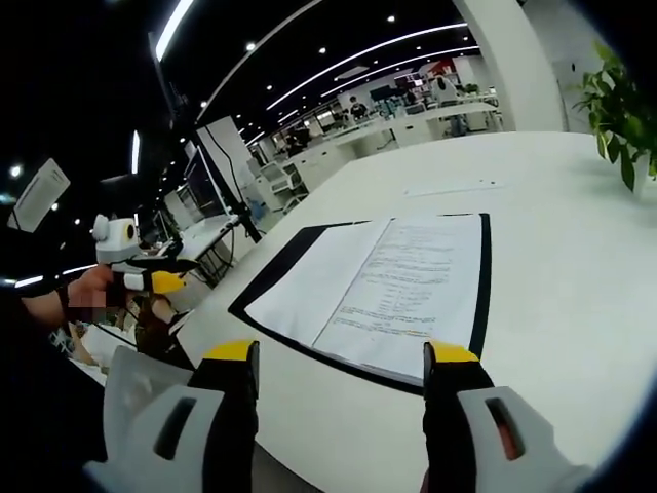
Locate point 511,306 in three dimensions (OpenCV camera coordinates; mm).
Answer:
(202, 64, 185)

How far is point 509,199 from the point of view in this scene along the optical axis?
324 mm

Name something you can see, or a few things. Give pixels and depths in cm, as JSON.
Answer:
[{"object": "folder", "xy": [269, 278], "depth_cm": 48.3}]

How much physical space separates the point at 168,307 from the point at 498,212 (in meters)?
1.667

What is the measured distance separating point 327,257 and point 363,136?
2412 millimetres

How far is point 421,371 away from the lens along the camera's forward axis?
6.97 inches

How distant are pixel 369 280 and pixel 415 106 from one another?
4.105 metres

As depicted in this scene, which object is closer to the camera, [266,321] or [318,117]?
[266,321]

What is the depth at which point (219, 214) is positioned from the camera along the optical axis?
623 millimetres

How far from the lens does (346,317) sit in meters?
0.281

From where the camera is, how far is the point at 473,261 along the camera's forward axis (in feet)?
0.847

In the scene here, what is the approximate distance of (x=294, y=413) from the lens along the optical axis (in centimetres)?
20.0

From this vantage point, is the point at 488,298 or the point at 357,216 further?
the point at 357,216

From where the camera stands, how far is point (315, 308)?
324 mm

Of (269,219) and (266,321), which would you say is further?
(269,219)

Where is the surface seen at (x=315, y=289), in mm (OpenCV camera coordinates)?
(-36, 64, 366)

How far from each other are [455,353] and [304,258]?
42.3 cm

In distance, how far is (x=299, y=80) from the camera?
4.080 m
